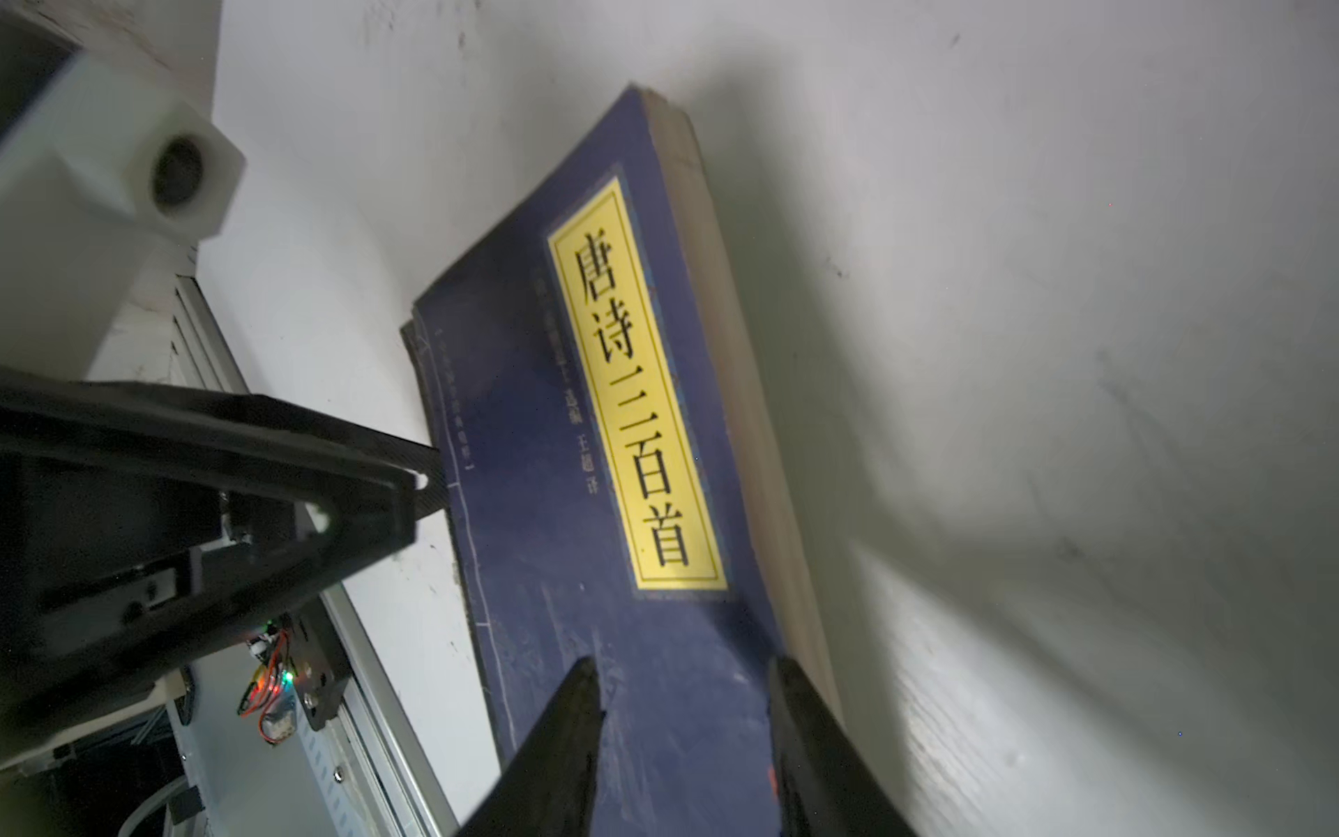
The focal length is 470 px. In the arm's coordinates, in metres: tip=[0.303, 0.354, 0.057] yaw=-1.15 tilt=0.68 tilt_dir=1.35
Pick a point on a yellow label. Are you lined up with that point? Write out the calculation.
Yellow label: pixel (639, 390)
Spot straight below the gripper: (721, 639)
Error right in the image ≈ -0.023 m
Error up in the image ≈ 0.055 m
Image right, in the arm's axes = (cos(yaw), sin(yaw)) = (cos(-1.15), sin(-1.15)) = (0.408, -0.913)
Image up, in the arm's axes = (-sin(yaw), cos(yaw)) = (0.913, 0.408)
Move = error right × image right + error up × image up = -0.023 × (0.408, -0.913) + 0.055 × (0.913, 0.408) = (0.041, 0.043) m
New position = tip + move = (0.303, 0.354) + (0.041, 0.043) = (0.344, 0.397) m
Distance to move = √(0.041² + 0.043²) = 0.059 m
Lined up (within 0.02 m)? 0.059 ≥ 0.02, so no
